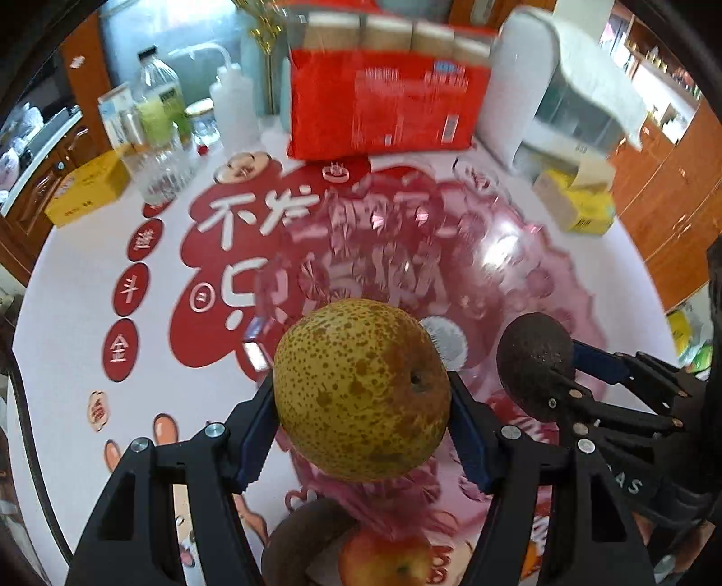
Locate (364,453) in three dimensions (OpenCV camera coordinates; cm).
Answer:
(0.2, 4.5, 7.7)

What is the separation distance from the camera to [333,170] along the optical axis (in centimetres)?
31.6

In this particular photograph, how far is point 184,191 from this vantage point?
0.284 metres

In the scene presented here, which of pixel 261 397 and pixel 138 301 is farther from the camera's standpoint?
pixel 138 301

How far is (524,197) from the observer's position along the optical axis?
0.344 metres

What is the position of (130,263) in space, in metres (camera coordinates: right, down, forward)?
(-0.258, -0.048, 0.232)

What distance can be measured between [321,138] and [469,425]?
0.321m

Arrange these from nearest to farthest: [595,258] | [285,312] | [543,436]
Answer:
[285,312], [543,436], [595,258]

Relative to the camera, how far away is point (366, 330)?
86 mm

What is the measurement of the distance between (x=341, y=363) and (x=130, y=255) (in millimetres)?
312

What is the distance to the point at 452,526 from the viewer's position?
159mm

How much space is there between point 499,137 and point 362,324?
42.8cm

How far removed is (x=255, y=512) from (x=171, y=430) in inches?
3.67

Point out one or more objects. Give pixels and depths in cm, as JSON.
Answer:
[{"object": "spotty pear", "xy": [361, 390], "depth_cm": 7.7}]

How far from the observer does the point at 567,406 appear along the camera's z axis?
94mm

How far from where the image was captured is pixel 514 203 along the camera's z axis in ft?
1.091

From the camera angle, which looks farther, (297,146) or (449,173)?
(449,173)

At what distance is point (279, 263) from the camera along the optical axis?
17.3 cm
